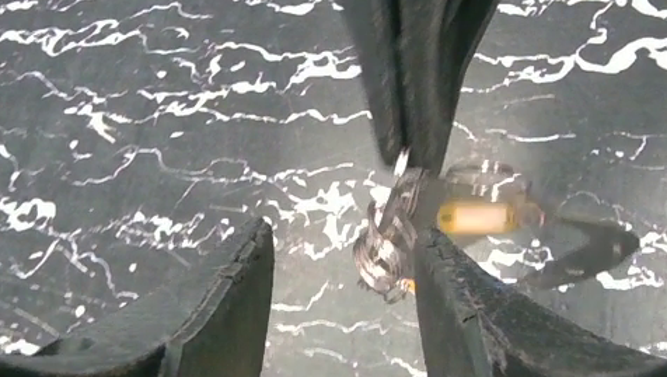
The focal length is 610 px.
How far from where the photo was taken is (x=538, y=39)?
39.2 centimetres

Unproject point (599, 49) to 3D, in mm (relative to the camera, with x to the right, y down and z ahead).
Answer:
(170, -88, 376)

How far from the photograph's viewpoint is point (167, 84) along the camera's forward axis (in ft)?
1.57

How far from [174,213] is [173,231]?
0.01 meters

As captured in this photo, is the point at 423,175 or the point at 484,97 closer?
the point at 423,175

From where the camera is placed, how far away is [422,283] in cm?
13.3

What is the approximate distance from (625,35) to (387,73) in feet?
1.00

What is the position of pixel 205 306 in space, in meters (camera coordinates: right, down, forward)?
(-0.019, 0.017, 0.091)

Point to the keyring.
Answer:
[386, 233]

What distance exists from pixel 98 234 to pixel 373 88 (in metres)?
0.37

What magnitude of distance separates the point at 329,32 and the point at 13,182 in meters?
0.28

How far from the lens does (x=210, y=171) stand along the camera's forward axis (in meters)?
0.44

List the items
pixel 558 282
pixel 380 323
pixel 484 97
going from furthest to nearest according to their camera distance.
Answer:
pixel 484 97
pixel 380 323
pixel 558 282

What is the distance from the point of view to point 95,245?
1.479ft

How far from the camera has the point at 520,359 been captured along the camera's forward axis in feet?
0.21

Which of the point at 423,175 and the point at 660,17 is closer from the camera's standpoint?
the point at 423,175

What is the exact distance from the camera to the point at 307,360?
1.225 ft

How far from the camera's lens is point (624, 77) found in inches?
14.42
